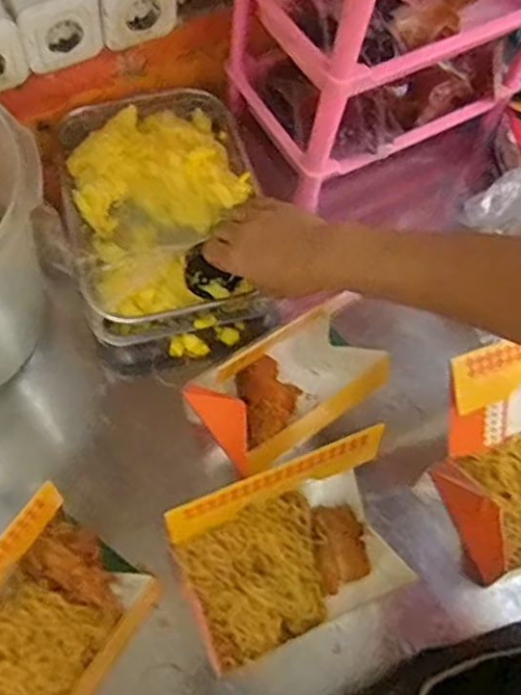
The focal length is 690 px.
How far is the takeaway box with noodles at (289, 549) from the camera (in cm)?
55.5
